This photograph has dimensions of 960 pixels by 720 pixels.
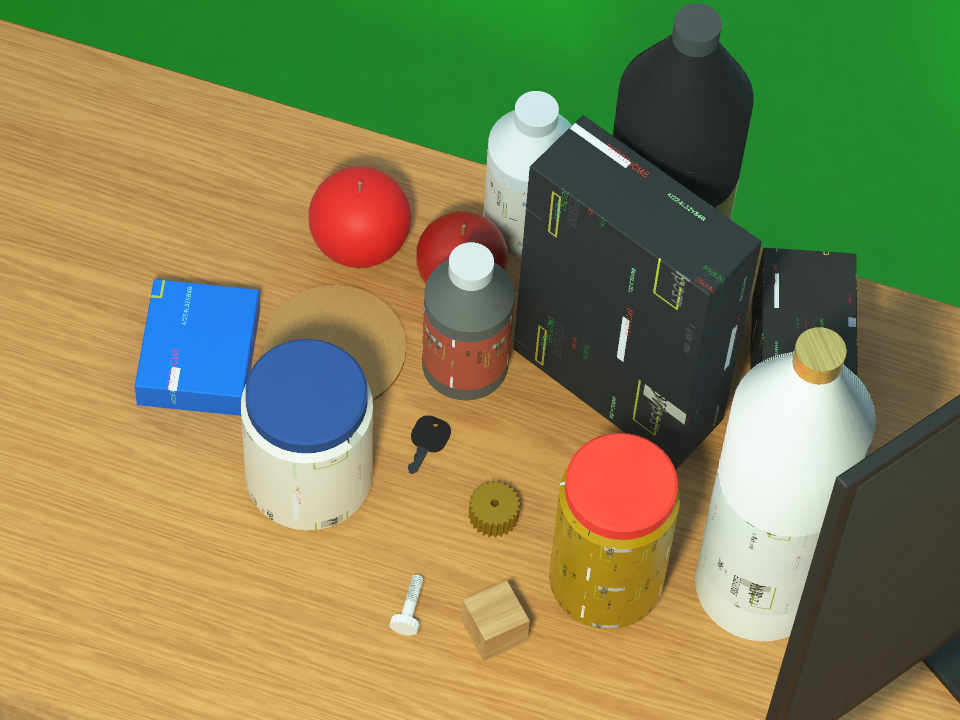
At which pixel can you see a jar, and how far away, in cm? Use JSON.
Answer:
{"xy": [614, 530], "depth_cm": 189.6}

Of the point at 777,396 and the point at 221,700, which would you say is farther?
the point at 221,700

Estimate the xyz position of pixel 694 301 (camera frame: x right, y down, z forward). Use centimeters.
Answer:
(13.5, -3.7, 189.9)

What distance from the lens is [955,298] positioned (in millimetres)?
3168

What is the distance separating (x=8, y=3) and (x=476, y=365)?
1413mm

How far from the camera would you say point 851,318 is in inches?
81.12

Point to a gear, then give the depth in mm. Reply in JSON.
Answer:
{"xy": [494, 509], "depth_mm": 2041}

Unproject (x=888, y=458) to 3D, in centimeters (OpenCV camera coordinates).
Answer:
(20.4, 4.9, 150.9)

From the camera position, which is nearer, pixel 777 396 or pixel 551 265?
pixel 777 396

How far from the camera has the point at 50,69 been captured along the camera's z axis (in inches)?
87.90

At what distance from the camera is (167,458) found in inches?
81.58

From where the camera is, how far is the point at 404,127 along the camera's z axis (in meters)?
3.253

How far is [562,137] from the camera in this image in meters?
1.937

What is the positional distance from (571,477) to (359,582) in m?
0.197

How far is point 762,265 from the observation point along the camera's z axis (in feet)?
6.838

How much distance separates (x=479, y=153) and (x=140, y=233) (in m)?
1.111

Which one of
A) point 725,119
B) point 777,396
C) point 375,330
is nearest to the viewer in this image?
point 777,396

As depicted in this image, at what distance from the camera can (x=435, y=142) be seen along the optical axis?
3244 mm

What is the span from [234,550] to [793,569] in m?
0.383
